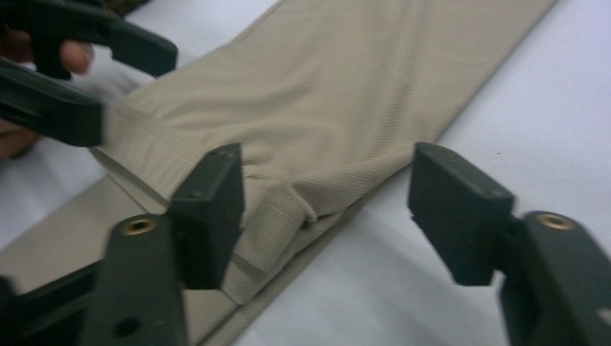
Query: Is pixel (600, 131) or is pixel (140, 237) the farther one from the camera?
Result: pixel (600, 131)
Query: Is pixel (128, 179) or is pixel (342, 39) the farther one from the camera?
Result: pixel (342, 39)
Query: Is pixel (382, 300) or is pixel (188, 16) the farther one from the camera?
Result: pixel (188, 16)
Query: Give me the range from the camera to pixel (356, 179).
Result: 4.8 in
Query: In three-dimensional space, how far apart are pixel (382, 300) and pixel (188, 16)?
Result: 10.7 in
Query: Straight-line distance, pixel (342, 39) to pixel (128, 179)?
Result: 6.0 in
